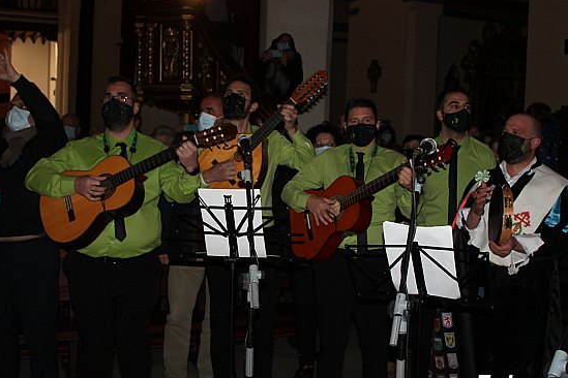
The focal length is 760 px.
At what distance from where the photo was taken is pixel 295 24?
8622 mm

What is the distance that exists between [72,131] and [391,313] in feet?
21.9

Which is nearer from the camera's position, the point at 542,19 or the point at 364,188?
the point at 364,188

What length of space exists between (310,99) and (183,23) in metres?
4.93

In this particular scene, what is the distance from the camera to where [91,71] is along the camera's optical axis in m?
15.8

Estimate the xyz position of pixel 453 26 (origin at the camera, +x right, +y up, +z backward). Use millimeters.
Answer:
(4124, 3961, -18349)

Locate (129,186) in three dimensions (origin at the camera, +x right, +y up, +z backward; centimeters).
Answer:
(-87, 1, -432)

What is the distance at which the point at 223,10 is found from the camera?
418 inches

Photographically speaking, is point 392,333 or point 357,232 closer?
point 392,333

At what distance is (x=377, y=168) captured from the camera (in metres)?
4.67

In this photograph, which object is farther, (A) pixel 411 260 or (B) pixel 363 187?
(B) pixel 363 187

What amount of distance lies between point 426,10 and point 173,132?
27.4 ft

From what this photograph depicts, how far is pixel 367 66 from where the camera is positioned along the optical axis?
15.0 m

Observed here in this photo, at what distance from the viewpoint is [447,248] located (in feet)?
12.0

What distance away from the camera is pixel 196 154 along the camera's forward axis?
4.16 metres

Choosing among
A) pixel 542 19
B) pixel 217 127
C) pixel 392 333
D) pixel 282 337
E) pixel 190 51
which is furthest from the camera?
pixel 542 19

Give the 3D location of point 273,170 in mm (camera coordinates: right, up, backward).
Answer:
(-67, 118, -4948)

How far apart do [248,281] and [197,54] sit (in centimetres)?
580

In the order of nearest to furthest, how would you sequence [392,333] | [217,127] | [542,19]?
1. [392,333]
2. [217,127]
3. [542,19]

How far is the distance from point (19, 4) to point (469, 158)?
21.5m

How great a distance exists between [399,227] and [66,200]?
76.5 inches

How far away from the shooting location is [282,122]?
5187 millimetres

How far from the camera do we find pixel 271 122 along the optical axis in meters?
4.66
